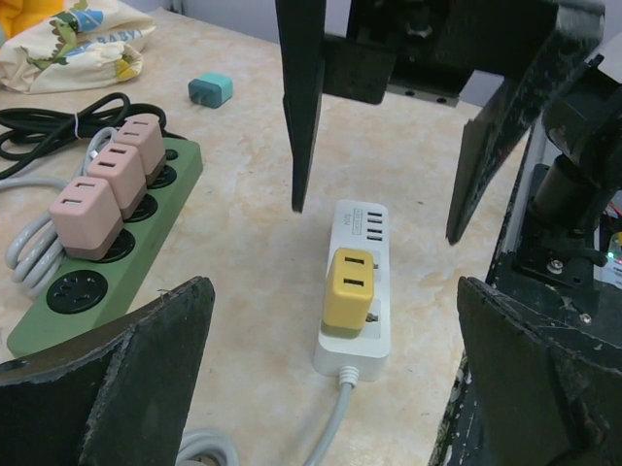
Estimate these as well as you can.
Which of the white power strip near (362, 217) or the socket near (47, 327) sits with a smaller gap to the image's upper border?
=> the white power strip
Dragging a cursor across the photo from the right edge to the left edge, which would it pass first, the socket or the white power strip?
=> the white power strip
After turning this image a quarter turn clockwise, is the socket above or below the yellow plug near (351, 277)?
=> above
